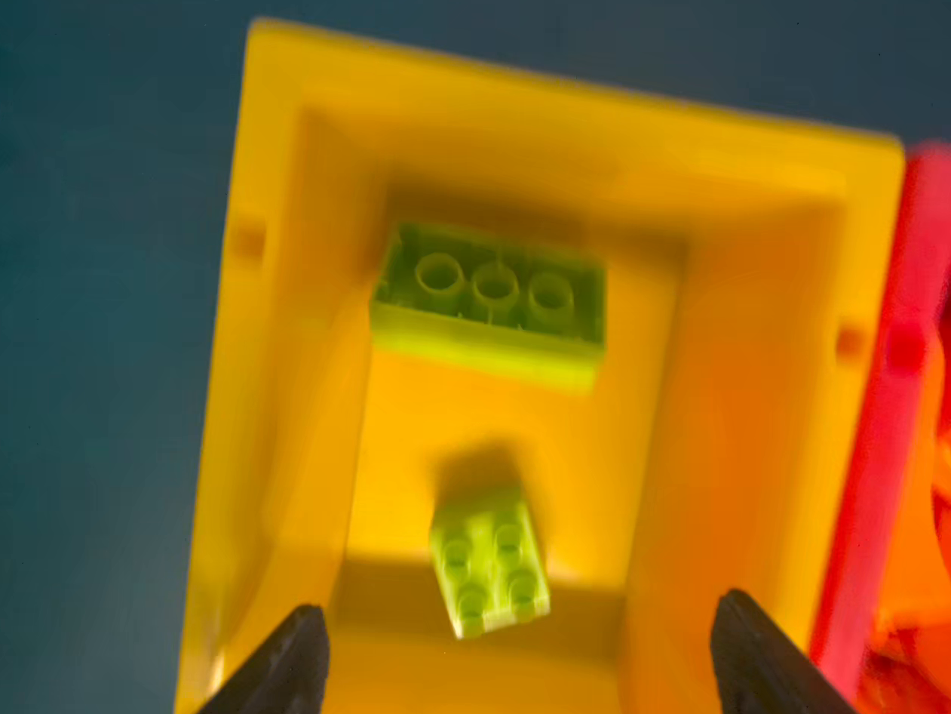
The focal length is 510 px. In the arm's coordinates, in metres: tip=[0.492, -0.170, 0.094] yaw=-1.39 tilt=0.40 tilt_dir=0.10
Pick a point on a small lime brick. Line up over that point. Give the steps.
Small lime brick: pixel (490, 560)
Spot straight below the gripper: (499, 467)
Offset right in the picture ≈ -0.003 m
Offset up in the picture ≈ -0.022 m
Picture right, in the arm's axes = (cos(yaw), sin(yaw)) = (cos(-1.39), sin(-1.39)) = (0.180, -0.984)
Picture up, in the arm's axes = (-sin(yaw), cos(yaw)) = (0.984, 0.180)
Move = offset right × picture right + offset up × picture up = -0.003 × (0.180, -0.984) + (-0.022) × (0.984, 0.180) = (-0.022, -0.001) m
New position = tip + move = (0.492, -0.170) + (-0.022, -0.001) = (0.470, -0.171) m
Distance to move = √((-0.022)² + (-0.001)²) = 0.022 m
Lined up to begin with (within 0.02 m)? 0.022 ≥ 0.02, so no
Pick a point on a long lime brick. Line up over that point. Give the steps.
Long lime brick: pixel (490, 297)
Spot straight below the gripper: (499, 467)
Offset right in the picture ≈ -0.002 m
Offset up in the picture ≈ 0.053 m
Picture right, in the arm's axes = (cos(yaw), sin(yaw)) = (cos(-1.39), sin(-1.39)) = (0.180, -0.984)
Picture up, in the arm's axes = (-sin(yaw), cos(yaw)) = (0.984, 0.180)
Move = offset right × picture right + offset up × picture up = -0.002 × (0.180, -0.984) + 0.053 × (0.984, 0.180) = (0.052, 0.012) m
New position = tip + move = (0.492, -0.170) + (0.052, 0.012) = (0.544, -0.158) m
Distance to move = √(0.052² + 0.012²) = 0.053 m
Lined up to begin with (within 0.02 m)? 0.053 ≥ 0.02, so no
